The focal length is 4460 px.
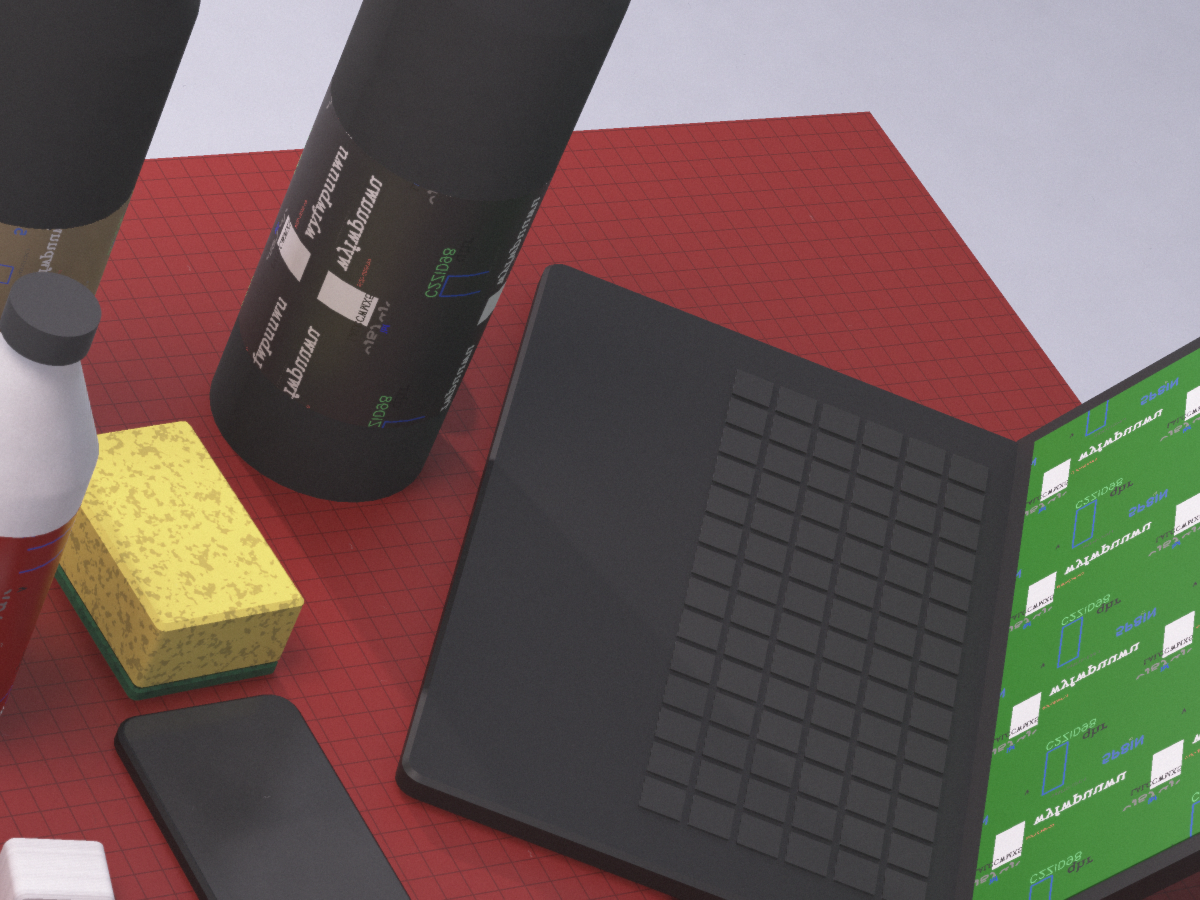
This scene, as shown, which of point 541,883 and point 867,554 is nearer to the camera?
point 541,883

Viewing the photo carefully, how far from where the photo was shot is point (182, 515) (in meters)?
1.60

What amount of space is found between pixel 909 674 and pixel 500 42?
321 millimetres

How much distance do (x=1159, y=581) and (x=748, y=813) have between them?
187 mm

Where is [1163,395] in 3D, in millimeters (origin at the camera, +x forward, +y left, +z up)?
(1784, -225, 22)

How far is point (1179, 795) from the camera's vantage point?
157.4cm

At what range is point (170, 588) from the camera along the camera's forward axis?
156.6 centimetres

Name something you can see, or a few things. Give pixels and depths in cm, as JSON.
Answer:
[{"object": "laptop", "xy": [818, 625], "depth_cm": 171.5}]

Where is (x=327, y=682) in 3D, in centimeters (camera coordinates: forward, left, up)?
(161.7, 9.9, -8.4)

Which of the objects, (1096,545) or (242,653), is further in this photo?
(1096,545)

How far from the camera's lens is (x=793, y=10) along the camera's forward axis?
3217mm

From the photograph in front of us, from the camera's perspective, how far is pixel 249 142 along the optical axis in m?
2.89

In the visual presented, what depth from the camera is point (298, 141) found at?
2.90 metres

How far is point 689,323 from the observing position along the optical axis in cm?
182.4

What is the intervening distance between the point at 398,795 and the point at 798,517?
0.25 m

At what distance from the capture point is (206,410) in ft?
5.58

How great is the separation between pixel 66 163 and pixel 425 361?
211 millimetres
